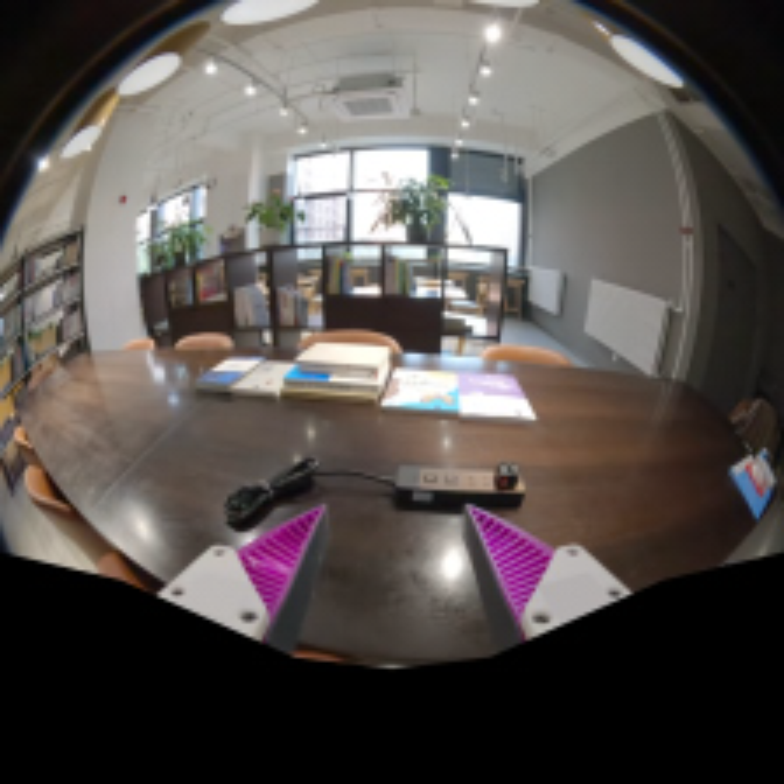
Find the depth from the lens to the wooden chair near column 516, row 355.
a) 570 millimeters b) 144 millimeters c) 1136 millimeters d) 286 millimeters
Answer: c) 1136 millimeters
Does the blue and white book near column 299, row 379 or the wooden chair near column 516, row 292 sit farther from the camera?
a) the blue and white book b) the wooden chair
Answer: b) the wooden chair
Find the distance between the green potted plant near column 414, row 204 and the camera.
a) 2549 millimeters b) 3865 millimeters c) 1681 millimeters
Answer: c) 1681 millimeters
